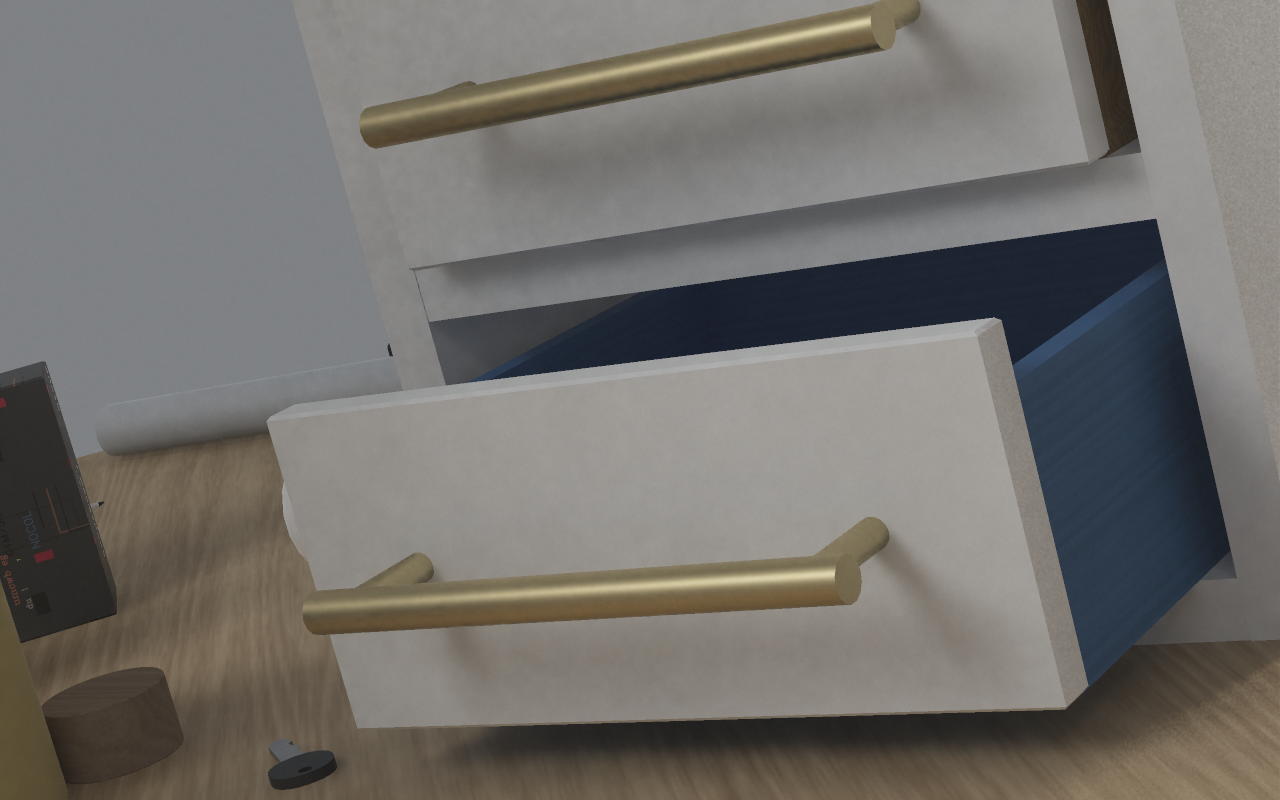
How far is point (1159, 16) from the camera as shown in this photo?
62.8 centimetres

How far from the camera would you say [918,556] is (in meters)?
0.611

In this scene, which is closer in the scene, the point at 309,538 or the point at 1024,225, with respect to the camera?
the point at 1024,225

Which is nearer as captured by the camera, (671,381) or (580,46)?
(671,381)

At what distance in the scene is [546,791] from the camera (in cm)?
69.3

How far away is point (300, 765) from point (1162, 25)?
0.310 m

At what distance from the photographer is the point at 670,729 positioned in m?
0.714

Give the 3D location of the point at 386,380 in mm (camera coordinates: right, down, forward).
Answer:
(-112, -9, 1219)

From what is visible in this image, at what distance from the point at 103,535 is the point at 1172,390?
0.594 m

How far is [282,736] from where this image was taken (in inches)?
31.41

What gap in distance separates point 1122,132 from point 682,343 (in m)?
0.218

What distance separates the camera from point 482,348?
79.4cm

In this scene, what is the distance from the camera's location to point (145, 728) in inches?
31.59

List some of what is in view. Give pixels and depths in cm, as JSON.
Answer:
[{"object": "key", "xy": [298, 765], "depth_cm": 75.6}]

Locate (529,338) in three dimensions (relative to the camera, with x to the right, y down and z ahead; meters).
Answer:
(-0.033, -0.018, 0.812)

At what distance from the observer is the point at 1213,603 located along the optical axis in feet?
2.195

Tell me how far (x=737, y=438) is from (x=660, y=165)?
0.102 metres
